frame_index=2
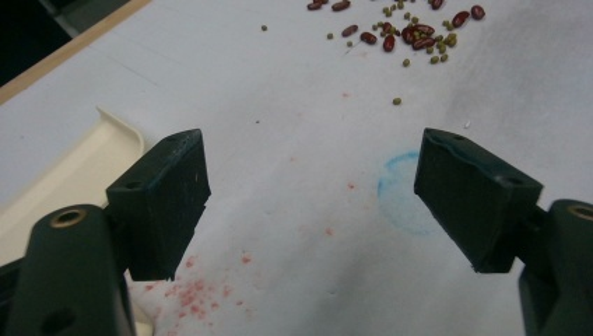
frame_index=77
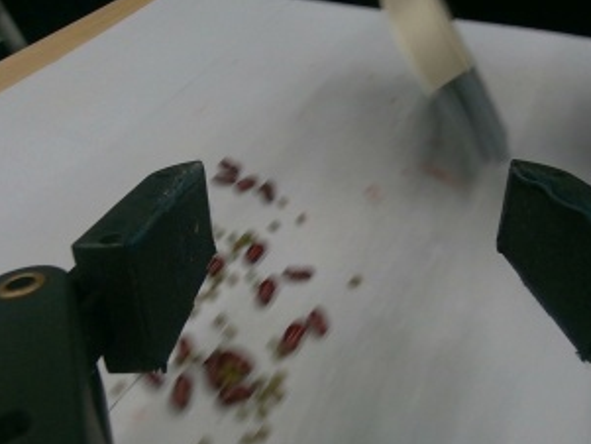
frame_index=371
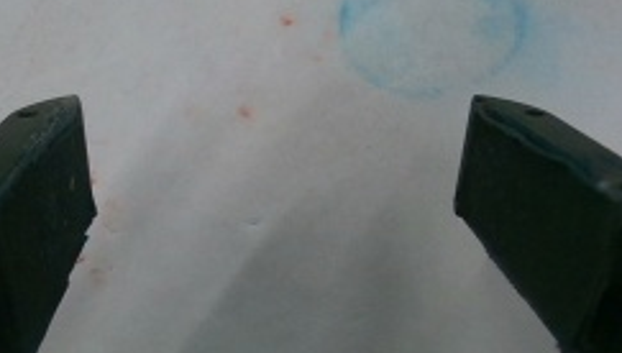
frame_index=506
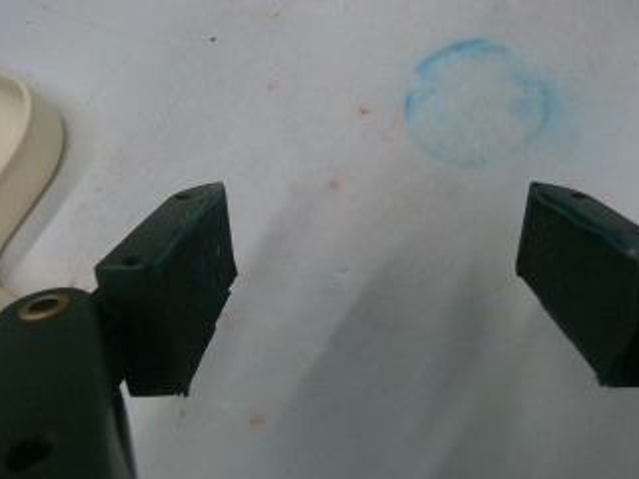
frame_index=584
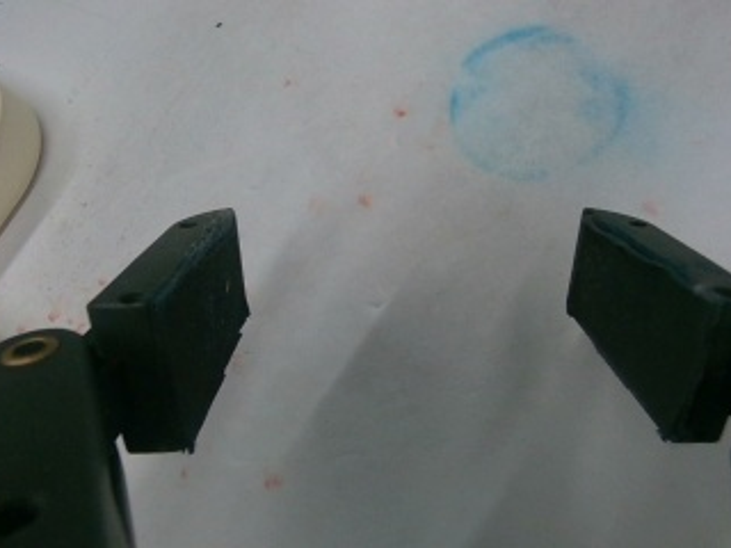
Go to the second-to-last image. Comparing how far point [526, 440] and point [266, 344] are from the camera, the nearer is point [526, 440].
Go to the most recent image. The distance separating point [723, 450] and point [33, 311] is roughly 189 mm.
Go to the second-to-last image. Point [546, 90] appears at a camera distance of 130 mm.
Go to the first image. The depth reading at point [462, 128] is 174 mm.
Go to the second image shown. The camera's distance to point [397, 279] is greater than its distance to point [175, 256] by 129 mm.
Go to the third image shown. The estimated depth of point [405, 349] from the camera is 117 mm.
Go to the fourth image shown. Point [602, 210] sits 79 mm from the camera.
